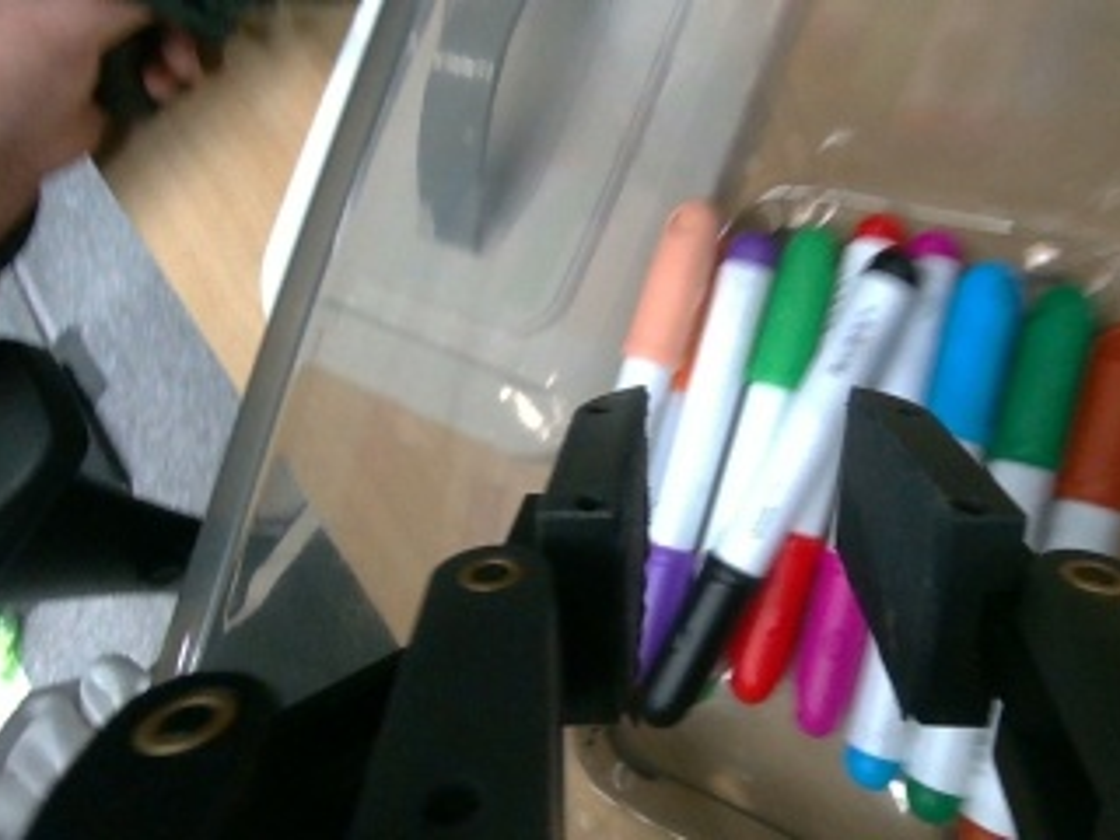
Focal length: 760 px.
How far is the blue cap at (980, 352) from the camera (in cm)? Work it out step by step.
Real size ≈ 1.7 cm
Opposite edges: (942, 343), (1010, 360)
Size in the image = sqrt((1010 - 942)^2 + (360 - 343)^2) = 70 px
Distance from the camera = focal length * real size / size in the image = 760 * 1.7 / 70 = 18.5 cm
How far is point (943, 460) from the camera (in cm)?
8.2
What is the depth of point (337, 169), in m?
0.129
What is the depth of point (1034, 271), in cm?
20.8
